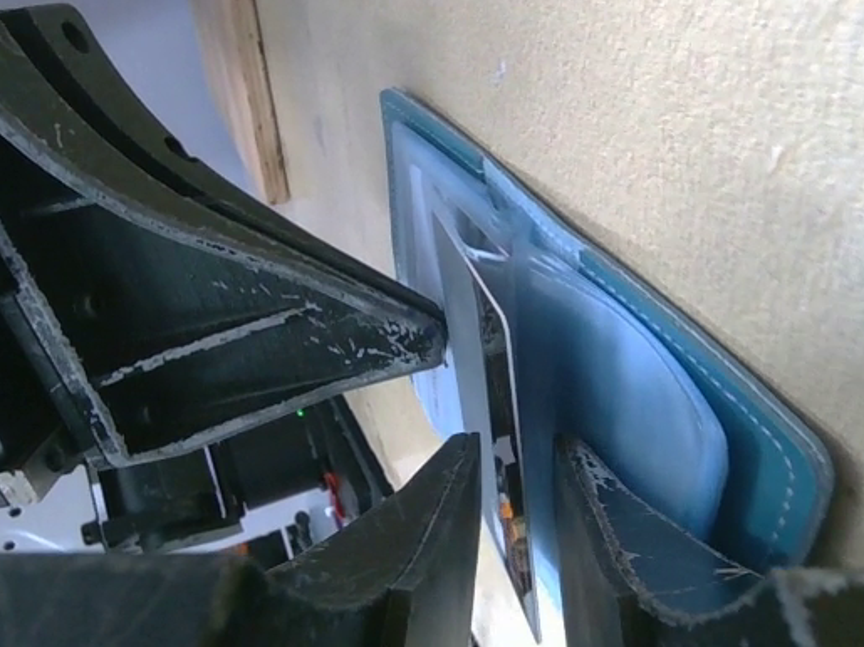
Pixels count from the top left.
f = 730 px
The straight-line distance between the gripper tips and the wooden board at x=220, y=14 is 35.8 cm.
